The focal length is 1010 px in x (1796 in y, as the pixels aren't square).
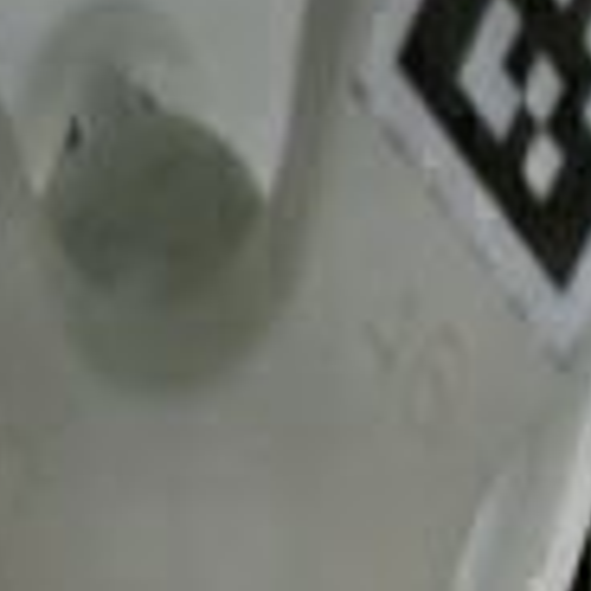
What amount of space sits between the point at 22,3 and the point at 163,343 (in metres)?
0.106

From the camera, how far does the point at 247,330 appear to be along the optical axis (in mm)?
84

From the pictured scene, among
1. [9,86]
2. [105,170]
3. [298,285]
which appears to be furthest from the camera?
[9,86]

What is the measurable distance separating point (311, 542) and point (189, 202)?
4.4cm

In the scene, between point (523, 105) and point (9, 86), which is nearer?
point (523, 105)

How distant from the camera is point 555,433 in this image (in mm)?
212

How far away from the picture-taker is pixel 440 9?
0.082 meters

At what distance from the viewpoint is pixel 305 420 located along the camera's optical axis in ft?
0.279

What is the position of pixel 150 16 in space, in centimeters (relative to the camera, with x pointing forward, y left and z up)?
(18.6, 2.7, 2.9)

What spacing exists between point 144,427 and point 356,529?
0.019 m

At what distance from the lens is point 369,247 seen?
84 millimetres

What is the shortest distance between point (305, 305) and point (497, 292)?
16 mm

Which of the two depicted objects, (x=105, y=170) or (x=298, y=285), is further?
(x=105, y=170)

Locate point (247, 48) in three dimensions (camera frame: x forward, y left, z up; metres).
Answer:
(0.191, 0.009, 0.026)

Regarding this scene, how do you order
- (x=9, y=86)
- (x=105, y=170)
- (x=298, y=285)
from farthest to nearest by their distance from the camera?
(x=9, y=86)
(x=105, y=170)
(x=298, y=285)

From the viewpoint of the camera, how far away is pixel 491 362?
0.289 feet

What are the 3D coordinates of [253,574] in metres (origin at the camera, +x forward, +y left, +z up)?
(0.086, 0.004, -0.013)

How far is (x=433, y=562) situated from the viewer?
9.0 cm

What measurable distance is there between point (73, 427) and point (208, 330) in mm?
13

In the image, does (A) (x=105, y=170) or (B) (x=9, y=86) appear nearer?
(A) (x=105, y=170)

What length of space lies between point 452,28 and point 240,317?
0.022m

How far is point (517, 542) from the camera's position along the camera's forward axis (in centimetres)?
21.5

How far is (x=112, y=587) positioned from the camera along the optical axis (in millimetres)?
84
